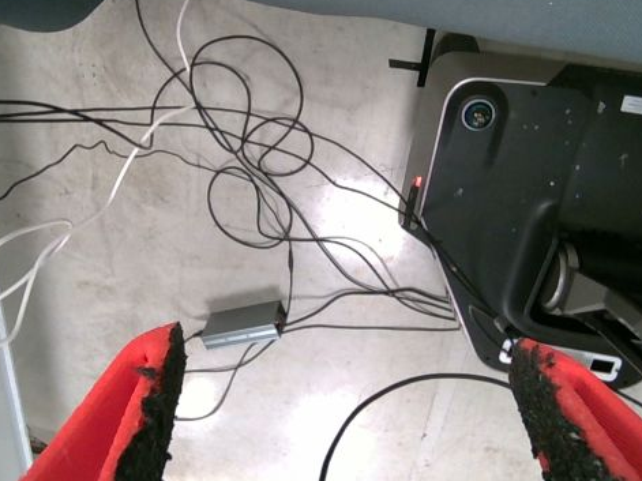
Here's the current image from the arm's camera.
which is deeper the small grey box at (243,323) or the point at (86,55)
The small grey box at (243,323).
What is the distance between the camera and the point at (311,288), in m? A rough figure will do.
1.42 m.
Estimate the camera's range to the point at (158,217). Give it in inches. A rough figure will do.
54 in.
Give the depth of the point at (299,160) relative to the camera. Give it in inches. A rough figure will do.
49 in.
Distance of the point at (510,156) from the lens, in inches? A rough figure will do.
35 in.
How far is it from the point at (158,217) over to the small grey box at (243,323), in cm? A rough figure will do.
35 cm.
